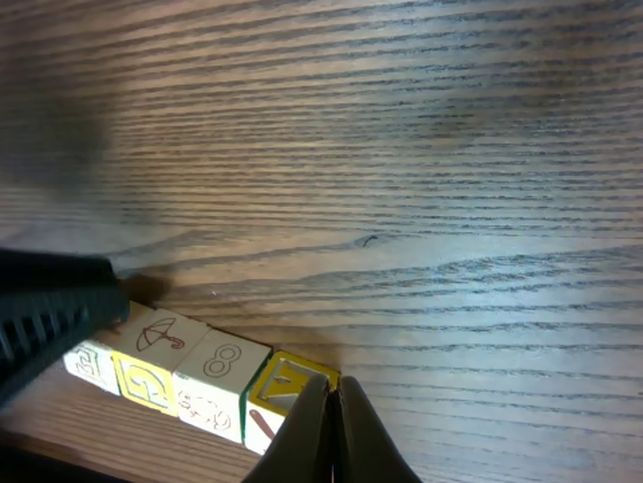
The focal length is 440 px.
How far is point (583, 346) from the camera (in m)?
0.140
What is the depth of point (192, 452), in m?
0.259
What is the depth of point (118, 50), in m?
0.147
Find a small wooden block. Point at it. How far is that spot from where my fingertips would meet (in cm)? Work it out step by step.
Where the fingertips would meet: at (330, 399), depth ~ 9.5 cm
Small wooden block: at (286, 374), depth ~ 17.8 cm
Ahead = object depth - fingertip depth = 17.8 - 9.5 = 8.3 cm
Right of the fingertips ~ -1.8 cm
Down from the fingertips ~ 2.0 cm
Straight-line distance = sqrt(ahead**2 + right**2 + down**2) = sqrt(8.3**2 + (-1.8)**2 + 2.0**2) = 8.7 cm
